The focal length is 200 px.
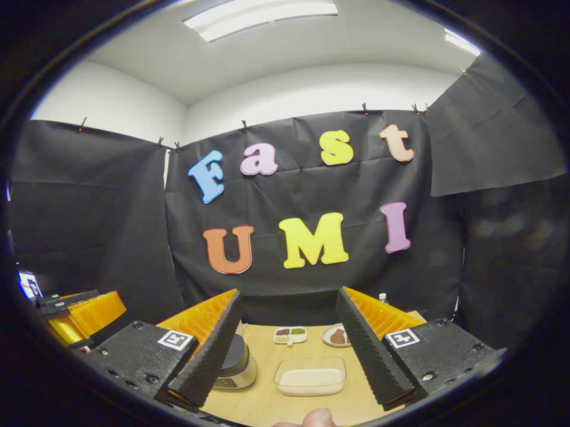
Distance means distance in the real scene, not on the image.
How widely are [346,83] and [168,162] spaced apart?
195.1 cm

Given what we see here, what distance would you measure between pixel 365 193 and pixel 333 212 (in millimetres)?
238

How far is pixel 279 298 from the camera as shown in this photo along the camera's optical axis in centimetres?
103.7

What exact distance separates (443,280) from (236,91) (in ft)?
9.608

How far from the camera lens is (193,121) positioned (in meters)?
1.932

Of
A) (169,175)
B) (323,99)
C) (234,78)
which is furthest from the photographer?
(234,78)

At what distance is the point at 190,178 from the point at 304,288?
1143mm

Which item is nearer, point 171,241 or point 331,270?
point 331,270

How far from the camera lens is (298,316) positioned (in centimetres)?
99.8

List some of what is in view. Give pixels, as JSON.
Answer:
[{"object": "container", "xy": [310, 375]}]

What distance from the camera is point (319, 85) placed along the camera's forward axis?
5.202 feet

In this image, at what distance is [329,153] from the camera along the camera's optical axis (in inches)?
46.38

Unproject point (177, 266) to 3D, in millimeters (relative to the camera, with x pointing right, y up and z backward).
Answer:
(-746, -414, -1141)

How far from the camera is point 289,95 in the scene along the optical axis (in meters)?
1.662

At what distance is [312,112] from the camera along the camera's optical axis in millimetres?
1366

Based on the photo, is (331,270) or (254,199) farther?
(254,199)

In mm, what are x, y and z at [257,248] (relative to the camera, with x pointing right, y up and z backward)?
(-160, -237, -1115)

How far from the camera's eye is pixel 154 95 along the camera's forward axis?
147.5cm
